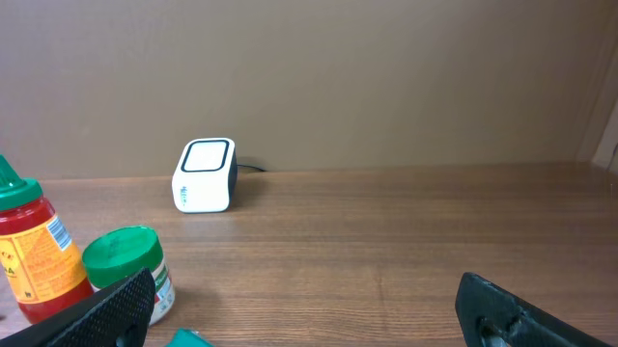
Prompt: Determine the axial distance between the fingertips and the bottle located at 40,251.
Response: 14.5 centimeters from the fingertips.

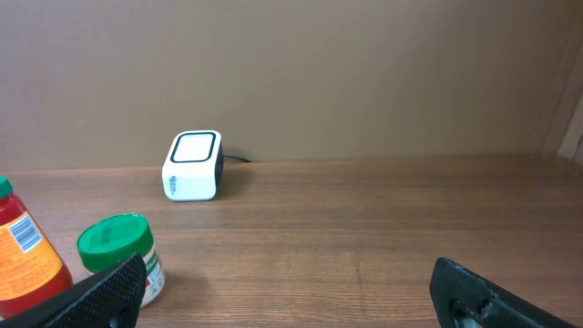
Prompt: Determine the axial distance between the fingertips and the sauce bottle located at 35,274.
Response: 13.3 centimeters from the fingertips.

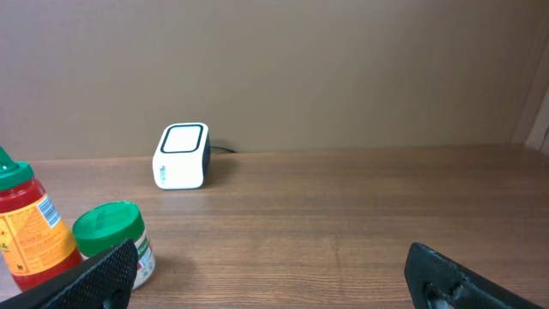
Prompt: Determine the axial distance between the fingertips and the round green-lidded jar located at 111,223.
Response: 15.9 centimeters from the fingertips.

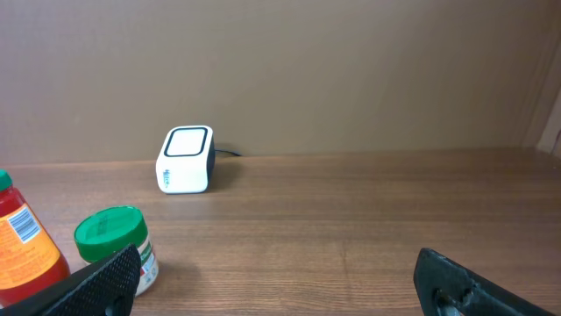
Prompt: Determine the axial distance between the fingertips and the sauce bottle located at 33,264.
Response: 13.2 centimeters from the fingertips.

